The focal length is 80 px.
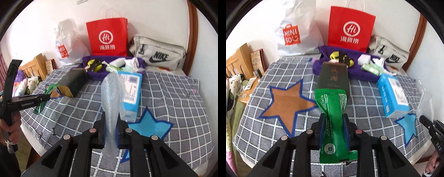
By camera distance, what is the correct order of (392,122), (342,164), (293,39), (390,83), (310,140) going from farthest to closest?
(293,39)
(390,83)
(392,122)
(342,164)
(310,140)

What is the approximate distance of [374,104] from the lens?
0.250 metres

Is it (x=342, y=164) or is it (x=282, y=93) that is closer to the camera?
(x=342, y=164)

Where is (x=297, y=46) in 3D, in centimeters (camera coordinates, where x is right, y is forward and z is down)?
(-16.7, 31.5, -22.1)

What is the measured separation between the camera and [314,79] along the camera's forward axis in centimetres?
27.9

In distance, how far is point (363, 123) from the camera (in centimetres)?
20.9

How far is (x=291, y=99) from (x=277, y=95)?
0.183 ft

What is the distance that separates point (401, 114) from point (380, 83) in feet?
0.470

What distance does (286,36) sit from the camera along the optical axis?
0.864ft

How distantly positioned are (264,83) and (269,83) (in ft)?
0.086

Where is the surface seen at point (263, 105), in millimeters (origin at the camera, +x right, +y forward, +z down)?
(-220, 190, 34)

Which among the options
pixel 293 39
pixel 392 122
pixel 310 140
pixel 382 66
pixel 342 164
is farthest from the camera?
pixel 382 66

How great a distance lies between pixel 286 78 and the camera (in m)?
0.272

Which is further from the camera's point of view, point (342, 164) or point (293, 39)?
point (293, 39)

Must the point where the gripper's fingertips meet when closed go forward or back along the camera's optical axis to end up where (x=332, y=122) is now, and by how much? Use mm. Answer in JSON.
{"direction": "back", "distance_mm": 23}

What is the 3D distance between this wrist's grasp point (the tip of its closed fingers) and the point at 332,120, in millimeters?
21

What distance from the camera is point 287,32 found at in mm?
247

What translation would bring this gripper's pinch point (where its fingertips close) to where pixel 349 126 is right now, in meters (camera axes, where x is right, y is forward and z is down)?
(0.017, -0.045, 0.000)

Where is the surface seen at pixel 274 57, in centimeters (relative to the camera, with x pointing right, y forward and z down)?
(-48.8, 51.5, -31.0)

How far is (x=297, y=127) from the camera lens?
17.9 centimetres

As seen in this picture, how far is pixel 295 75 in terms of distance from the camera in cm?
28.8

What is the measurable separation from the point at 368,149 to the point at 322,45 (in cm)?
44.3

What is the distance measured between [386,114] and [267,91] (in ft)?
1.317

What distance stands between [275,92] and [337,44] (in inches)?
14.92

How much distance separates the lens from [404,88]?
1.099ft

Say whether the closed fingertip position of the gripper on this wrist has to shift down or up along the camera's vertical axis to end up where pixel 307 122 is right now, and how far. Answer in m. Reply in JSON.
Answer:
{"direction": "down", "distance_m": 0.033}

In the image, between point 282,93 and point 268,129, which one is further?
point 282,93
